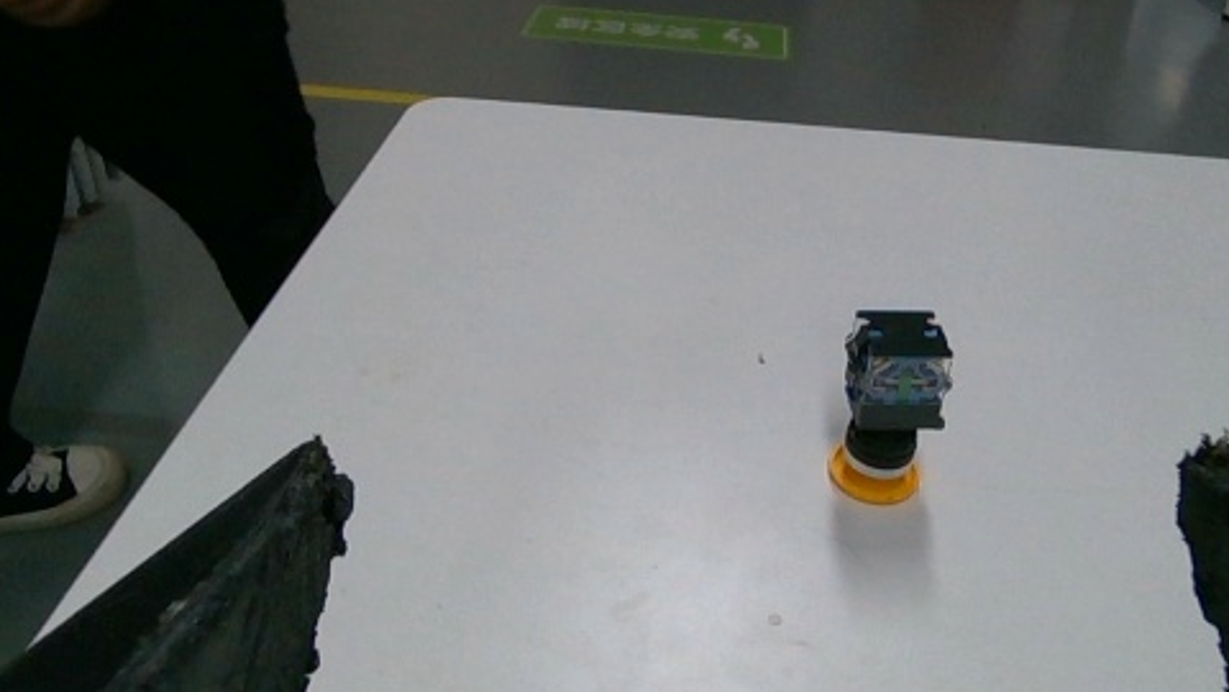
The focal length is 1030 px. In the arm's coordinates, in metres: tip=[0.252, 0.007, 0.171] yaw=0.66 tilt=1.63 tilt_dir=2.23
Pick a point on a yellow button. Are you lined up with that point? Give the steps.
Yellow button: at (889, 403)
Spot straight below the gripper: below the picture
Offset right in the picture ≈ 0.085 m
Offset up in the picture ≈ 0.244 m
Picture right, in the arm's axes = (cos(yaw), sin(yaw)) = (cos(0.66), sin(0.66)) = (0.790, 0.613)
Picture up, in the arm's axes = (-sin(yaw), cos(yaw)) = (-0.613, 0.790)
Move = offset right * picture right + offset up * picture up = 0.085 * (0.790, 0.613) + 0.244 * (-0.613, 0.790) = (-0.082, 0.245) m
New position = tip + move = (0.252, 0.007) + (-0.082, 0.245) = (0.170, 0.252) m
Distance to move = sqrt((-0.082)^2 + 0.245^2) = 0.258 m
Lined up (within 0.02 m)? 0.258 >= 0.02, so no
